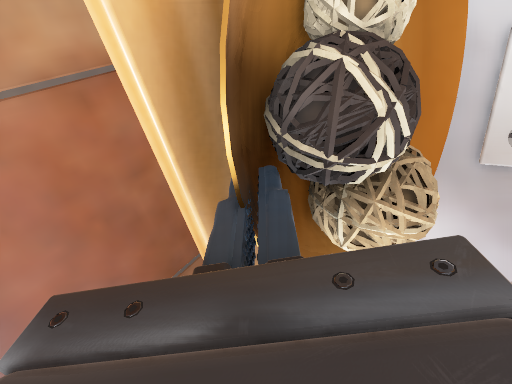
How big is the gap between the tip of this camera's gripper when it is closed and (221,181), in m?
0.037

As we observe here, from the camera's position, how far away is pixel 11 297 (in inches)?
10.31

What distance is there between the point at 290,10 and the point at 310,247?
16.0 centimetres

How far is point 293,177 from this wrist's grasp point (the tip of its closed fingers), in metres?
0.047

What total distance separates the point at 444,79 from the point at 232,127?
280 millimetres

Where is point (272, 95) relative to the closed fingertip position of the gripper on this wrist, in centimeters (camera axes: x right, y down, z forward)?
(0.8, -4.5, -1.8)

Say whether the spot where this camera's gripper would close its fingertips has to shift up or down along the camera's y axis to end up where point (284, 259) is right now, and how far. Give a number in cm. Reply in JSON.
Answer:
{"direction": "down", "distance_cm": 2.6}

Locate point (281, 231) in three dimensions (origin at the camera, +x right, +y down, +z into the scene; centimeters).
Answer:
(0.9, 1.4, 9.5)

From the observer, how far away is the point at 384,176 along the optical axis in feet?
0.494

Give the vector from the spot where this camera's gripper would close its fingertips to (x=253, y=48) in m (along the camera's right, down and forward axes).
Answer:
(-0.002, -0.068, -0.021)

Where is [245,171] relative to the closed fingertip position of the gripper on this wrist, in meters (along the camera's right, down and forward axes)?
(-0.006, -0.005, -0.023)

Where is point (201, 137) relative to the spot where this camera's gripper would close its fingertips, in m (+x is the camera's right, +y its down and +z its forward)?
(-0.035, -0.029, 0.008)

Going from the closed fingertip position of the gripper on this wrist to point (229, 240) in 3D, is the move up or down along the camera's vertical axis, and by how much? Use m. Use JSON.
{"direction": "down", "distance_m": 0.023}

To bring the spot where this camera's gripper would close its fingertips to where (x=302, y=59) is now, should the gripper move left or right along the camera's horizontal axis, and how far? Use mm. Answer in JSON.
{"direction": "right", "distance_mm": 21}

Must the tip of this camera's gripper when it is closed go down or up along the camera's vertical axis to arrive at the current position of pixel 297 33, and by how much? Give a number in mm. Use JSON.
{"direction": "up", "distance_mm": 97}

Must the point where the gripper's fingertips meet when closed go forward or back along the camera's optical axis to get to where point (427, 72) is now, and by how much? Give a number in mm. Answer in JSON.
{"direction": "forward", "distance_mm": 116}

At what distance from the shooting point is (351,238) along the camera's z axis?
0.164 metres

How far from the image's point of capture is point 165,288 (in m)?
0.067

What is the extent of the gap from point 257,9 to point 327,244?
175mm

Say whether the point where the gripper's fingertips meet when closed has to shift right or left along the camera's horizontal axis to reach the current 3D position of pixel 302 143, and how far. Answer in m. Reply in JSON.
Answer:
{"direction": "right", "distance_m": 0.021}
